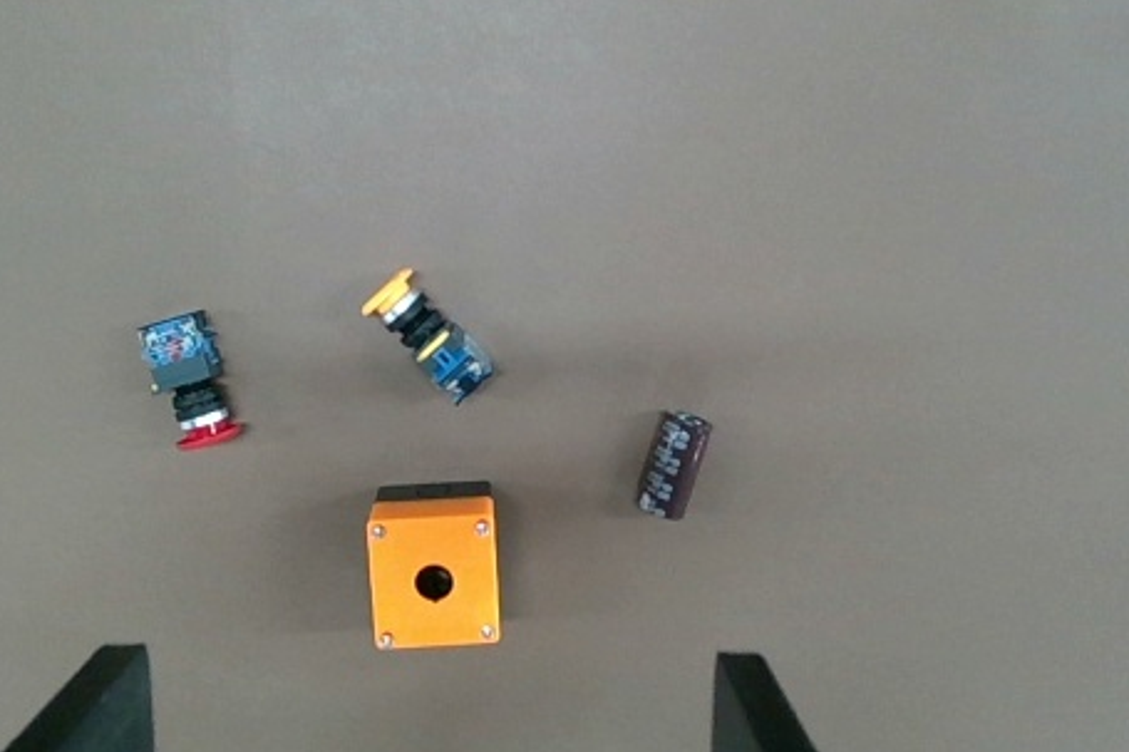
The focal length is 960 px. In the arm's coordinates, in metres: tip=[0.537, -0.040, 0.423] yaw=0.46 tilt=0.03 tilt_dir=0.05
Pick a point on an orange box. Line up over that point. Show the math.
Orange box: pixel (430, 532)
Going straight down, the gripper lands at: (463, 344)
Gap right in the picture ≈ -0.021 m
Gap up in the picture ≈ -0.102 m
Picture right, in the arm's axes = (cos(yaw), sin(yaw)) = (cos(0.46), sin(0.46)) = (0.896, 0.444)
Picture up, in the arm's axes = (-sin(yaw), cos(yaw)) = (-0.444, 0.896)
Move = gap right × picture right + gap up × picture up = -0.021 × (0.896, 0.444) + (-0.102) × (-0.444, 0.896) = (0.026, -0.101) m
Target = tip + move = (0.537, -0.040) + (0.026, -0.101) = (0.563, -0.141) m
Length of the move = √(0.026² + (-0.101)²) = 0.104 m
Already lined up (within 0.02 m)? 0.104 ≥ 0.02, so no
